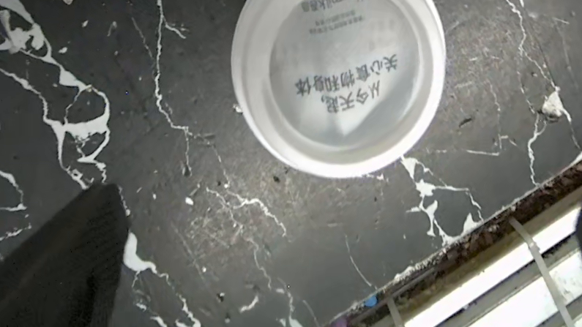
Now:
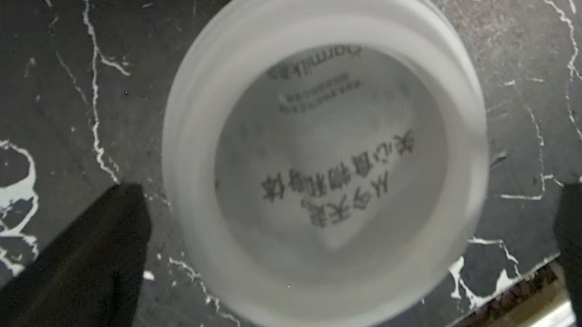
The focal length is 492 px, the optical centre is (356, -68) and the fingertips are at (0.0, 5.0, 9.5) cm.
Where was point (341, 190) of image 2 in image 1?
[348, 88]
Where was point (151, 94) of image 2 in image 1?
[200, 53]
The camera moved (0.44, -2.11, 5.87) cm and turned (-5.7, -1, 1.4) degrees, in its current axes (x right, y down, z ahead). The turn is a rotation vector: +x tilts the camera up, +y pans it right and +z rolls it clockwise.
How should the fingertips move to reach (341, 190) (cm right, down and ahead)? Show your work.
In image 1: (348, 88)
Lens distortion: small
Corrected for the turn = (348, 88) rotated by (5.7, 1, -1.4) degrees = (360, 36)
Disparity in y = 36 − 190 = -154 px
Pixels from centre = 36 − (-68) = 104 px
Depth = (focal length × move down − pixels from centre × move ahead) ÷ disparity = (492 × (-2.11) − 104 × 5.87) ÷ (-154) = (-1038.12 − 610.48) ÷ (-154) = -1648.6 ÷ (-154) = 10.7 cm
Right of the camera ≈ -0.3 cm
Down from the camera ≈ 5.3 cm
Offset = (right, down, depth) − fingertips = (-0.3, 5.3, 10.7) − (0.0, 5.0, 9.5) = (-0.3, 0.3, 1.2) cm
Between the fingers? maybe
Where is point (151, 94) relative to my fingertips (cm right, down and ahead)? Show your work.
In image 1: (200, 53)
Lens distortion: small
Corrected for the turn = (200, 53) rotated by (5.7, 1, -1.4) degrees = (215, 5)
Disparity in y = 5 − 94 = -89 px
Pixels from centre = 5 − (-68) = 73 px
Depth = (focal length × move down − pixels from centre × move ahead) ÷ disparity = (492 × (-2.11) − 73 × 5.87) ÷ (-89) = (-1038.12 − 428.51) ÷ (-89) = -1466.63 ÷ (-89) = 16.5 cm
Right of the camera ≈ -6.9 cm
Down from the camera ≈ 5.1 cm
Offset = (right, down, depth) − fingertips = (-6.9, 5.1, 16.5) − (0.0, 5.0, 9.5) = (-6.9, 0.1, 7.0) cm
Between the fingers? no
